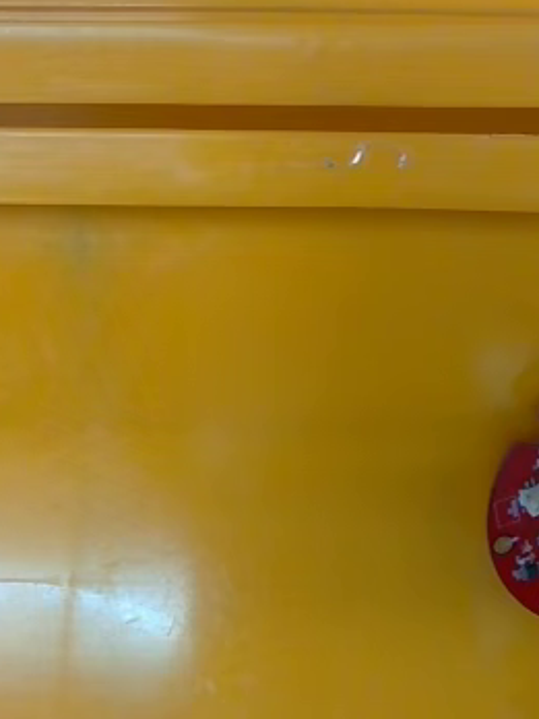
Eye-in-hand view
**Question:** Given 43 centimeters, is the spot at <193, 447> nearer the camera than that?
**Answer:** yes

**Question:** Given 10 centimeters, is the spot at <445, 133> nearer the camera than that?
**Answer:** no

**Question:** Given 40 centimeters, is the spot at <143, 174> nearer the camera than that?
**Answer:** yes

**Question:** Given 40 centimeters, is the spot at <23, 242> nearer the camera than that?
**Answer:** yes

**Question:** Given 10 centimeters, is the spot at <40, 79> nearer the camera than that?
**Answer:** no

